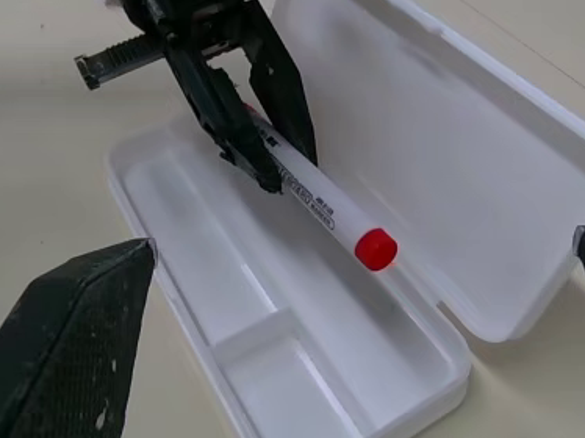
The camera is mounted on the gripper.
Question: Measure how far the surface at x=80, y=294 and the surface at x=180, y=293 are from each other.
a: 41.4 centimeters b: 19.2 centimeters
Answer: b

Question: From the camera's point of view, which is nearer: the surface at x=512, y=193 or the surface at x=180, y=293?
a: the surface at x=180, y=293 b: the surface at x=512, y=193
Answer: b

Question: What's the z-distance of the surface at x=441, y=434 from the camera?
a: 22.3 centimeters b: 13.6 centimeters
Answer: a

